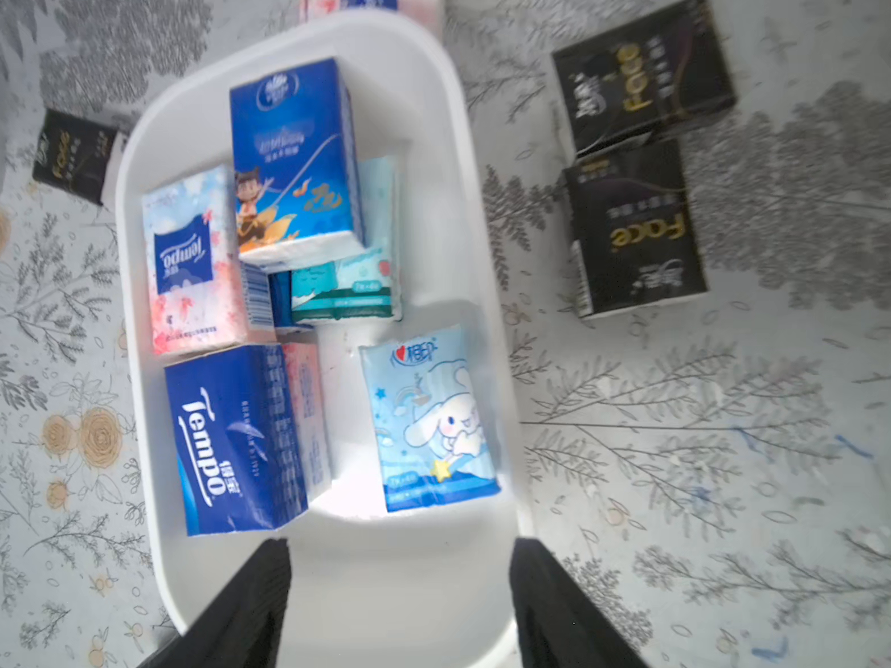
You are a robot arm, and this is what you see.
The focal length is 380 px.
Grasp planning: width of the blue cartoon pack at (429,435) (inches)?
1.8 inches.
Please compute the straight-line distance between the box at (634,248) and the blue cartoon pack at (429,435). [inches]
4.5 inches.
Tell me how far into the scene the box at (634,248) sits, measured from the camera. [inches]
6.3 inches.
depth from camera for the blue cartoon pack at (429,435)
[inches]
6.8 inches.
